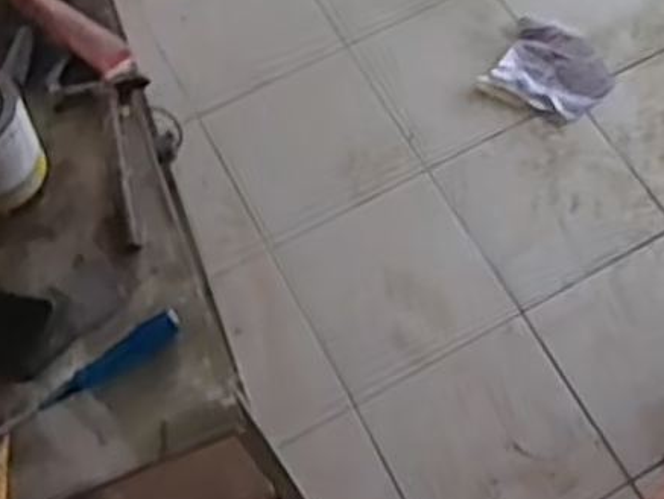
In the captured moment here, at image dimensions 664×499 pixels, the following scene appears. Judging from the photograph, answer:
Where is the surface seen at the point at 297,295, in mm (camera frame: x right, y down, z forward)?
(-53, 72, 1693)

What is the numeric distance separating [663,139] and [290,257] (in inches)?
26.60

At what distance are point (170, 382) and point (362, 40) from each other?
1009 millimetres

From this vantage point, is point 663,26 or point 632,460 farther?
point 663,26

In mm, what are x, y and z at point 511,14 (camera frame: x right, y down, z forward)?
(338, -441, 1901)

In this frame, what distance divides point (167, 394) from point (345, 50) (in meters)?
1.003

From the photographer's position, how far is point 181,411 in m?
1.002

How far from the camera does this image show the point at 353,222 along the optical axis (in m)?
1.732

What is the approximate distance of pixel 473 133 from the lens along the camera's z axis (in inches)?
69.72

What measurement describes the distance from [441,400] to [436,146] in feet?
1.437

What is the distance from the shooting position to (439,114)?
1.789 meters

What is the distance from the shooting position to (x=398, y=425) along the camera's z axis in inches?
62.56

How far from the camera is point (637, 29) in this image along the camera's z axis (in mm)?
1839

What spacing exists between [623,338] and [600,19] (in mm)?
624

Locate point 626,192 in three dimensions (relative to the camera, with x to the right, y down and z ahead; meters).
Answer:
(0.495, -0.095, 1.703)

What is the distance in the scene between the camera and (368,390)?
1613 millimetres

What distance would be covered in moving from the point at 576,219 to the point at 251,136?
0.579 metres

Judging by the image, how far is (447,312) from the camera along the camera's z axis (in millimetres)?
1660

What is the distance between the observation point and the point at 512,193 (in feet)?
5.664

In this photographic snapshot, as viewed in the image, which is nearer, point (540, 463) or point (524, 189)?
point (540, 463)
